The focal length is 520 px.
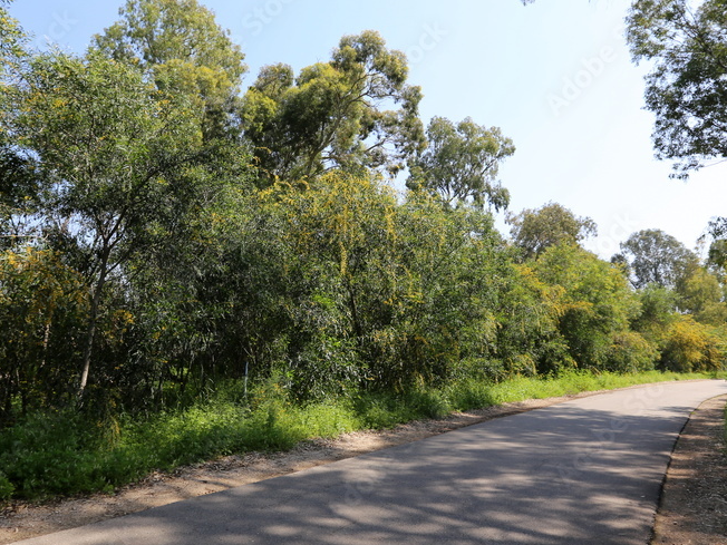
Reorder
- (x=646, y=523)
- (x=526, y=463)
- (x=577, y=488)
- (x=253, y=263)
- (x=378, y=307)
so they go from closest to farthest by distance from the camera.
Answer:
(x=646, y=523)
(x=577, y=488)
(x=526, y=463)
(x=253, y=263)
(x=378, y=307)

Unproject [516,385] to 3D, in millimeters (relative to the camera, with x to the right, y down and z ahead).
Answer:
(4711, 3514, 17090)

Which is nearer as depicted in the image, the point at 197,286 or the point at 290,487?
the point at 290,487

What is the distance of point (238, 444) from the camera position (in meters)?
7.31

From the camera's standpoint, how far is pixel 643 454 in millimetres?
8901

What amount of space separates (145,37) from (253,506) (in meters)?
20.4

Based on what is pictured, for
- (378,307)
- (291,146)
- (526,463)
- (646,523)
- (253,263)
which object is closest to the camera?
(646,523)

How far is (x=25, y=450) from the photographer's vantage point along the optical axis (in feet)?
17.1

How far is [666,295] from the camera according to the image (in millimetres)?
38840

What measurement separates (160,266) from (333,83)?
14540mm

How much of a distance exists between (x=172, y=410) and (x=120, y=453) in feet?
6.36

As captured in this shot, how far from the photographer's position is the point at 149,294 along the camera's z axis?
736 centimetres

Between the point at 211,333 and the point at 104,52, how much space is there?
465cm

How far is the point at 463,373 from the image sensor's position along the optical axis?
45.6 ft

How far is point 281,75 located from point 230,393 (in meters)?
16.4

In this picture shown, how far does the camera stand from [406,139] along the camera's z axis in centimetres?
2492

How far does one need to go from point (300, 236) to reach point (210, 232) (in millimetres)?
2586

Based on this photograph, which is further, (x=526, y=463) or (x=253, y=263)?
(x=253, y=263)

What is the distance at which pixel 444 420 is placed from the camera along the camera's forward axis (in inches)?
445

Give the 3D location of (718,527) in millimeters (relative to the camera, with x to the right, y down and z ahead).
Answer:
(3365, 2443, 5476)

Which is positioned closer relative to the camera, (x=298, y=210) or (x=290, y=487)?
(x=290, y=487)

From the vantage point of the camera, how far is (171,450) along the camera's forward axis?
6.45m

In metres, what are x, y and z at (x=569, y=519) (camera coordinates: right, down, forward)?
(1.92, 2.34, 5.25)
